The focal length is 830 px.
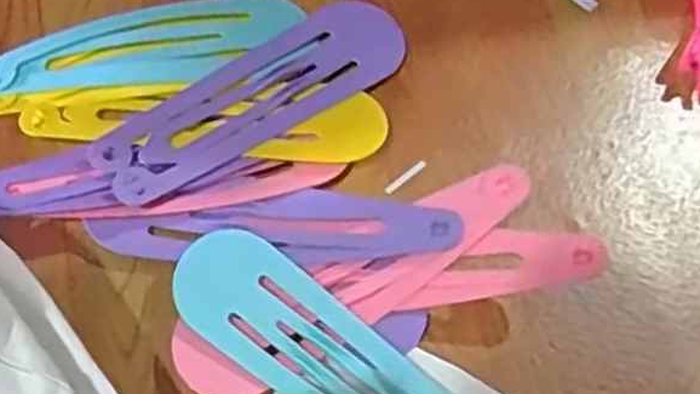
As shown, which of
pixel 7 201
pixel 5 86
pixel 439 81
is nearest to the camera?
pixel 7 201

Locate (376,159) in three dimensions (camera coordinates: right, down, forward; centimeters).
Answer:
(1.7, -2.9, 65.6)

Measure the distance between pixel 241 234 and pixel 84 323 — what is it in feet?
0.415

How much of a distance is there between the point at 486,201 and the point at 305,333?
15.4 centimetres

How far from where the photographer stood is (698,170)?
67.2 centimetres

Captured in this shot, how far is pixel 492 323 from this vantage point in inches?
24.20

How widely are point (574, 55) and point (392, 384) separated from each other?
321 millimetres

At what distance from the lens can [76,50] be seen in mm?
621

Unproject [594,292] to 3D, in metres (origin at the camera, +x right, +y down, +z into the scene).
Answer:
(0.173, 0.070, 0.634)

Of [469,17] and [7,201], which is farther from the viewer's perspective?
[469,17]

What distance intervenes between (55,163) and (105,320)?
4.67 inches

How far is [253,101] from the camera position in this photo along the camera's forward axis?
24.62 inches

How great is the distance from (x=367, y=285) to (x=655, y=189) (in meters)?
0.240

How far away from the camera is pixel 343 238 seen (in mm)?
588

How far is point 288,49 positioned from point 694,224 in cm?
32.9

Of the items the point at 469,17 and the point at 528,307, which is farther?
the point at 469,17

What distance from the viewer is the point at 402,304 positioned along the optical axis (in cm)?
57.4

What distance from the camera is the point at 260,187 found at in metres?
0.601

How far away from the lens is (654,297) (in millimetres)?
638

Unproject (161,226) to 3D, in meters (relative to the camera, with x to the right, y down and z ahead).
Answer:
(-0.137, 0.021, 0.584)

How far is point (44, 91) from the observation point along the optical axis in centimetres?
60.6

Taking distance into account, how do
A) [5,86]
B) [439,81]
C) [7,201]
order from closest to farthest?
[7,201] < [5,86] < [439,81]
